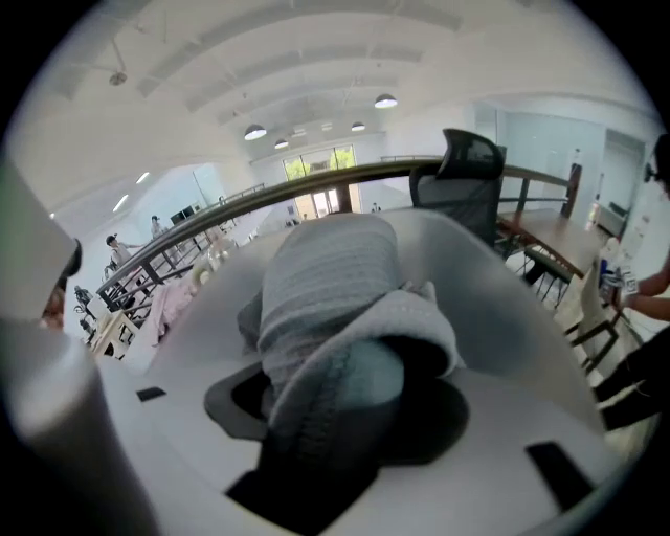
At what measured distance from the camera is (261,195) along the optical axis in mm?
581

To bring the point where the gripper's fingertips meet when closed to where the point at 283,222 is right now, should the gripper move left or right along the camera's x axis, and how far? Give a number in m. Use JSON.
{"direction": "left", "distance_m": 2.578}

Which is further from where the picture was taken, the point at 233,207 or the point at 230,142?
the point at 230,142

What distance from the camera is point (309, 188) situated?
1.933ft

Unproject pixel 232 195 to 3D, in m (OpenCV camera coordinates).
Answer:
(-3.337, -2.405, 4.285)

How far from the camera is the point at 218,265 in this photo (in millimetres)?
390

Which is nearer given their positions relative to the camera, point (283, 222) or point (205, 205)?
point (205, 205)

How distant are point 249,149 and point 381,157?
16.864ft

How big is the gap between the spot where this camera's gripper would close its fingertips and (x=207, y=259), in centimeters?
47.1

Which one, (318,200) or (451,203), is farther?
(318,200)

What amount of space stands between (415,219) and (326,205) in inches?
303.26

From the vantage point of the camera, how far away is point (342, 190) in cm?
62.8

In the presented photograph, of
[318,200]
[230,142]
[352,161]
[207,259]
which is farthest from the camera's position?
[318,200]

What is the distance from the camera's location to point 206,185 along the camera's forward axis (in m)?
3.72

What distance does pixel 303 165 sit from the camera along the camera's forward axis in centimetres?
561.6

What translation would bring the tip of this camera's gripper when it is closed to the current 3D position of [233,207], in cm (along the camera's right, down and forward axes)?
(-43.8, -32.2, 48.4)

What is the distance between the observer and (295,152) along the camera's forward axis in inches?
206.53

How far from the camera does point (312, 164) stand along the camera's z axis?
5682mm

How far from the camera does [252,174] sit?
208.11 inches

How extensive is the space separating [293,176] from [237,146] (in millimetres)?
2412

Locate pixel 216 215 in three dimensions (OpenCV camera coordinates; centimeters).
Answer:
(-54.6, -24.8, 59.5)

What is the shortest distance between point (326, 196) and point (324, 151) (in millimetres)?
2040

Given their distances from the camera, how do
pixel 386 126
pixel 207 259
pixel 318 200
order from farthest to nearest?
pixel 318 200 → pixel 386 126 → pixel 207 259

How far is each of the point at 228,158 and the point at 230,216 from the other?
5.42 metres

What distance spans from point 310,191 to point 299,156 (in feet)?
21.31

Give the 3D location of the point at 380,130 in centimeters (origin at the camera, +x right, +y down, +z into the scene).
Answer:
(166.2, -526.7, 470.2)
